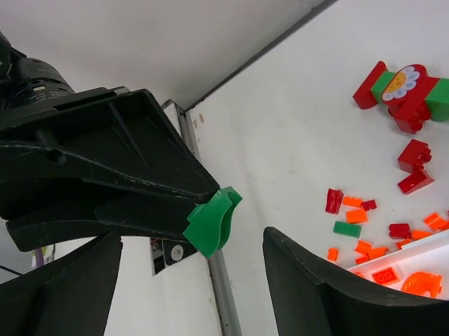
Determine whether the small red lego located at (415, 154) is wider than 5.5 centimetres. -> no
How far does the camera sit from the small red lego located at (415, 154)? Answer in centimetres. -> 37.7
